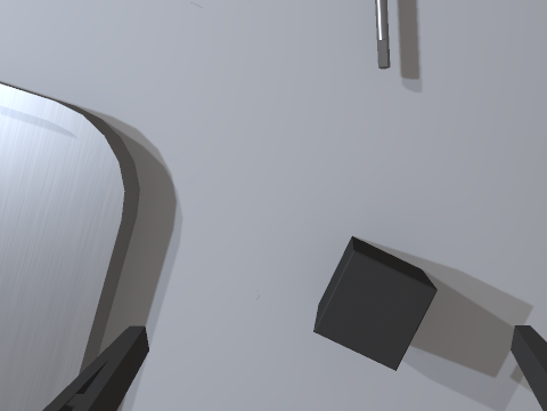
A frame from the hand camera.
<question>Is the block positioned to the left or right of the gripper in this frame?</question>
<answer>right</answer>
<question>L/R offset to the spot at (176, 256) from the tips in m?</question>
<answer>left by 0.065 metres</answer>
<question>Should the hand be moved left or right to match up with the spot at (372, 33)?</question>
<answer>right</answer>
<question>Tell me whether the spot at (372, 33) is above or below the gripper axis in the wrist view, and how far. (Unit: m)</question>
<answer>up by 0.067 metres</answer>
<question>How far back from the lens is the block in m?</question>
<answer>0.157 metres</answer>
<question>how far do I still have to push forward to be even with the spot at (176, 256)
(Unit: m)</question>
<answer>0.082 metres</answer>
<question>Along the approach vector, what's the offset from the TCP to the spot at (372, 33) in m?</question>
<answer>0.105 metres</answer>
